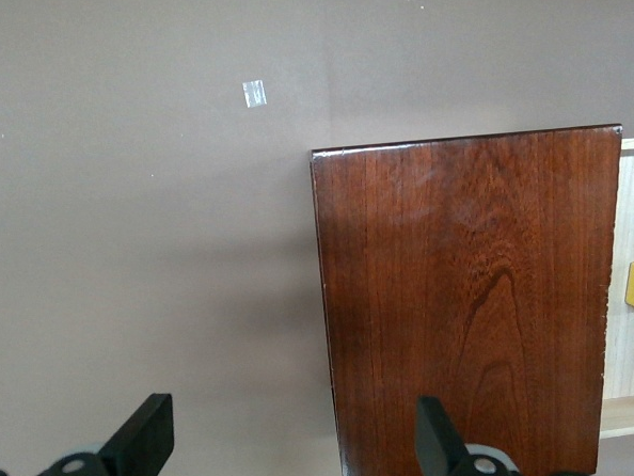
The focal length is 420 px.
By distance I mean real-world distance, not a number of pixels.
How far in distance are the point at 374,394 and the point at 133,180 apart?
0.391 meters

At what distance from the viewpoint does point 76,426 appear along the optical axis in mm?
596

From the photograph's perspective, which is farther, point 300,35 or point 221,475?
point 221,475

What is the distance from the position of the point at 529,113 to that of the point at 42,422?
2.628ft

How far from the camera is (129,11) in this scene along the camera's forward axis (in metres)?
0.492

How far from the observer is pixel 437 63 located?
0.517 meters

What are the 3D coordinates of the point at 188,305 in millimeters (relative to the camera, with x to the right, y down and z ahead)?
(-177, 93, 566)

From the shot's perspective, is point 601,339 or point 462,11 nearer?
point 601,339

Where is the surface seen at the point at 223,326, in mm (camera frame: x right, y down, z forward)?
(-130, 123, 575)

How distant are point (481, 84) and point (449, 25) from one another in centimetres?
8.3

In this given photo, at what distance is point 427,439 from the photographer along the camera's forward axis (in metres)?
0.130

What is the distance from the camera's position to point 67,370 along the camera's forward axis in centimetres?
57.8

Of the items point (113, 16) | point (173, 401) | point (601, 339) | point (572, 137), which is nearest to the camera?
point (572, 137)

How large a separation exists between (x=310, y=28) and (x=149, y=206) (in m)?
0.299

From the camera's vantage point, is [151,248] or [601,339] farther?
[151,248]

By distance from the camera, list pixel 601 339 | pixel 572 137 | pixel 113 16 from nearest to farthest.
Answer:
pixel 572 137 < pixel 601 339 < pixel 113 16

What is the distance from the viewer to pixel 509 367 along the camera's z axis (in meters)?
0.374

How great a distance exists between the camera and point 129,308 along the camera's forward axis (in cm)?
56.4

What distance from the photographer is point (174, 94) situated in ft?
1.680

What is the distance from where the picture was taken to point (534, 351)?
0.372 metres

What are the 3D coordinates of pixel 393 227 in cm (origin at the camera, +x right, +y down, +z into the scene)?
(6.3, -0.8, 34.2)

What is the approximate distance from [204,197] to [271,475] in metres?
0.434

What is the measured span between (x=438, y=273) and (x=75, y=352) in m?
0.511
